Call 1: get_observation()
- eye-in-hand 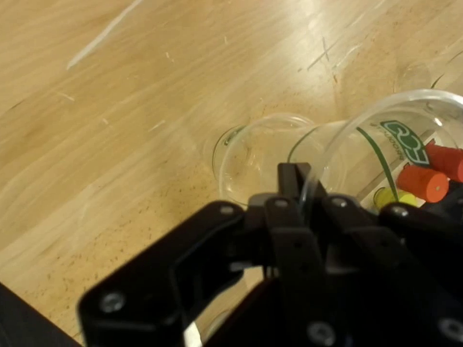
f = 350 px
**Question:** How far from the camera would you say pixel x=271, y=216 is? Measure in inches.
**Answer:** 4.6

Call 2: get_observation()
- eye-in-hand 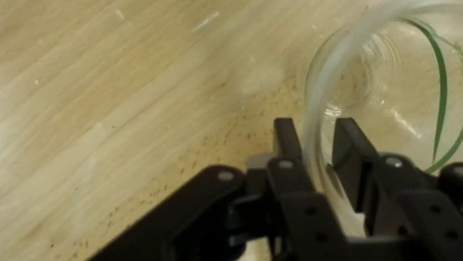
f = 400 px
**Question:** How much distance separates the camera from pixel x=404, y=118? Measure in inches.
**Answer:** 8.9

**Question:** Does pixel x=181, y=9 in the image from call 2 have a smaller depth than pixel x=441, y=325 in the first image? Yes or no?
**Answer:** no

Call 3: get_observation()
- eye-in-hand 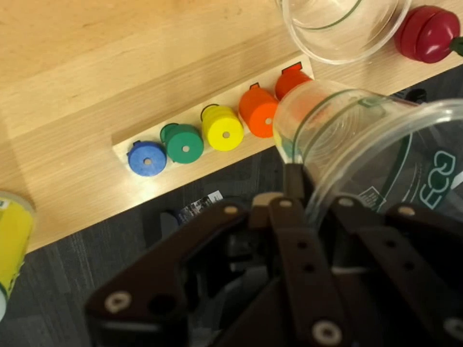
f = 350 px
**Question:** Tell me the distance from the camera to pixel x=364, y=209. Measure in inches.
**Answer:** 4.7

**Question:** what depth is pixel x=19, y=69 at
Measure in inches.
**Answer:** 11.9

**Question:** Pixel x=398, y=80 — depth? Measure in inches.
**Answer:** 15.2

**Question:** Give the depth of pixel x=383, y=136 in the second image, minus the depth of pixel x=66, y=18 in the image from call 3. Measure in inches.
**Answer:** -2.6

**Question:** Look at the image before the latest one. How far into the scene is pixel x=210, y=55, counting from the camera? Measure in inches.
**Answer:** 8.3

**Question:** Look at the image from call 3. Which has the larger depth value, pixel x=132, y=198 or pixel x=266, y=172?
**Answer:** pixel x=266, y=172

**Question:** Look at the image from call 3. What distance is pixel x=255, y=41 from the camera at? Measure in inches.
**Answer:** 13.0

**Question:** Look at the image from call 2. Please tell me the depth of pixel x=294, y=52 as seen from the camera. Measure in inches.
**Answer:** 8.5

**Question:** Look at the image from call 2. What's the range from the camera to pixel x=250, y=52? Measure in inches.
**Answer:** 8.4

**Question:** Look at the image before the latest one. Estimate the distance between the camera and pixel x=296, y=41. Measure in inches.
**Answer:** 8.5

